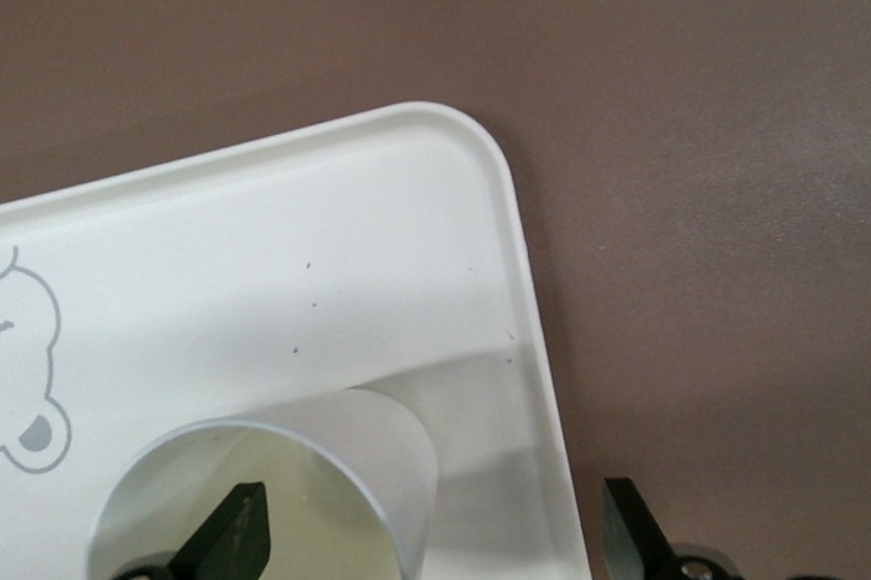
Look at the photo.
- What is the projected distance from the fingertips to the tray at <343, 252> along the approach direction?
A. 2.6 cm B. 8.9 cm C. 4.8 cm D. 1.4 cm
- C
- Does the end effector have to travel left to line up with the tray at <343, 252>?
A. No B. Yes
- B
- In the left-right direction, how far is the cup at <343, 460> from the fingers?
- 1.9 cm to the left
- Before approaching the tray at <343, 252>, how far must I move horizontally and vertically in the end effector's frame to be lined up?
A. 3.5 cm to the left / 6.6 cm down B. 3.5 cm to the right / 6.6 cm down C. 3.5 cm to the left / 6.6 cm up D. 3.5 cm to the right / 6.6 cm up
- C
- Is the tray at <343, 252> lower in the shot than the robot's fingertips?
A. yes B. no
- B
